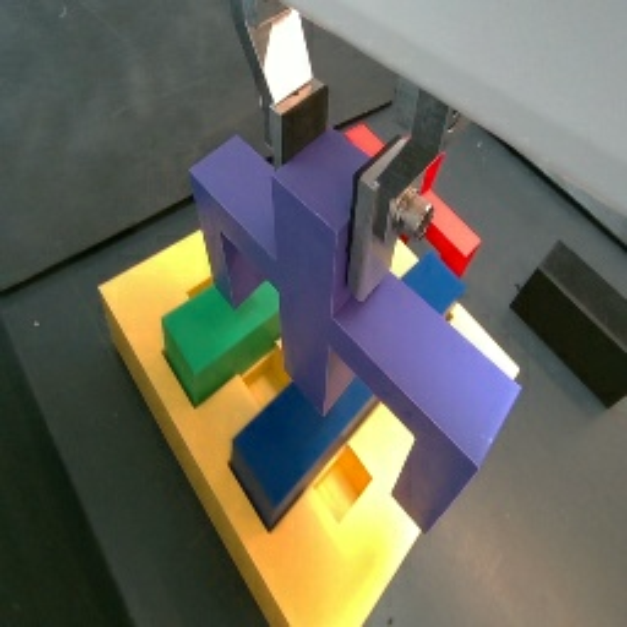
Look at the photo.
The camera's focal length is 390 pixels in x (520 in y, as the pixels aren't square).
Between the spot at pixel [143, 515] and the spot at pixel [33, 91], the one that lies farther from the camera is the spot at pixel [33, 91].
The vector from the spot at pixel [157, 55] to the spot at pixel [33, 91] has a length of 108 mm.
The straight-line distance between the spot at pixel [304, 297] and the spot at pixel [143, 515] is 179 mm.
